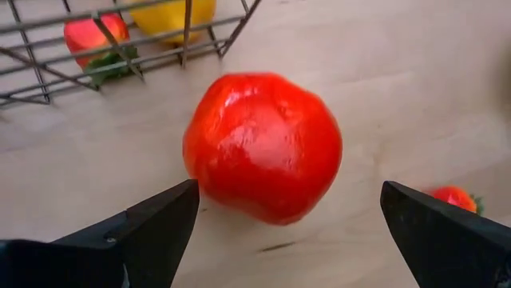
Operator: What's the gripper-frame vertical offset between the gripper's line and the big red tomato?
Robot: Up 0.017 m
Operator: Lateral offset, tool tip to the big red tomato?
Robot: Left 0.008 m
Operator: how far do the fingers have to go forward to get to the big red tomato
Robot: 0.008 m
